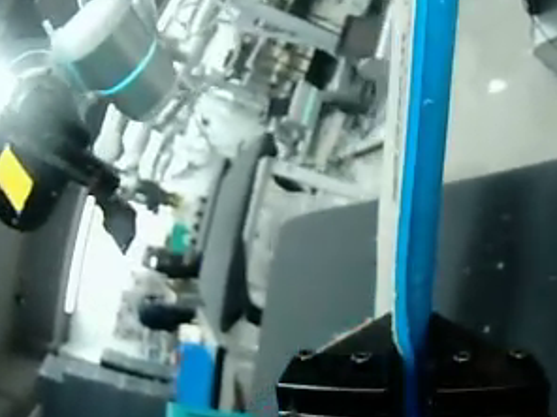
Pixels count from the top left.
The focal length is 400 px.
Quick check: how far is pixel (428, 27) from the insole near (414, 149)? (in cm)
2.6 cm

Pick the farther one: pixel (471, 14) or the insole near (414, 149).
Pixel (471, 14)

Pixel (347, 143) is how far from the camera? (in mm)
2385 mm

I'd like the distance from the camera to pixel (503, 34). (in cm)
130.5 cm

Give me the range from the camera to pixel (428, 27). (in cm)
7.2 cm

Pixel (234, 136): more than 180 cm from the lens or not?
Yes

